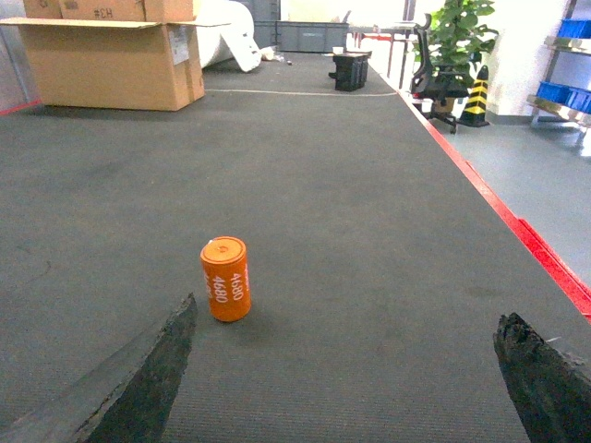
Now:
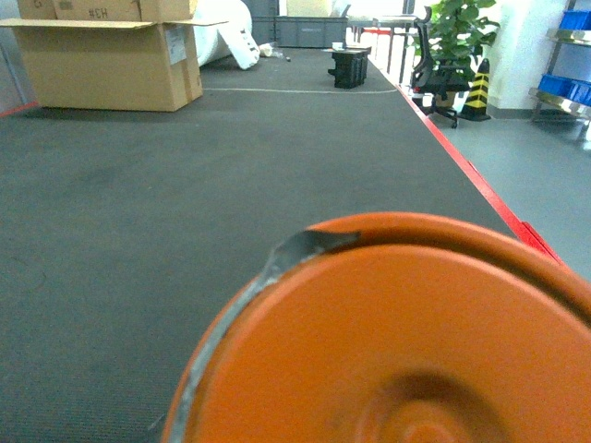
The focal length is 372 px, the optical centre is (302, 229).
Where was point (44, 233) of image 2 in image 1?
[48, 223]
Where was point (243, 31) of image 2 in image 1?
[245, 35]
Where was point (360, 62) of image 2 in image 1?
[361, 65]
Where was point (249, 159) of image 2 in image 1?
[251, 156]
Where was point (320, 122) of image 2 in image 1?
[321, 122]
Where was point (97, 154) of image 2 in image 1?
[100, 150]
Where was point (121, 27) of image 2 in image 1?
[125, 26]
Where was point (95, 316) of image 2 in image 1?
[99, 302]
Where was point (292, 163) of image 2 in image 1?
[293, 161]
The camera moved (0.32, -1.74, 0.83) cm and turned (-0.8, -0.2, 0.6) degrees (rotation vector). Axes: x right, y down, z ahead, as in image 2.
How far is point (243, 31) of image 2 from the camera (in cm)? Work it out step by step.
In image 1: (245, 35)
Lens distortion: small
Without the rotation = (245, 35) rotated by (0.8, 0.2, -0.6) degrees = (244, 29)
Disparity in y = 29 - 31 = -2 px, too small to triangulate
Depth: about 190.9 cm
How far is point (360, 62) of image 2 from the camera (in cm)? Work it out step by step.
In image 1: (361, 65)
Lens distortion: small
Without the rotation = (361, 65) rotated by (0.8, 0.2, -0.6) degrees = (361, 58)
Disparity in y = 58 - 62 = -4 px, too small to triangulate
Depth: about 149.4 cm
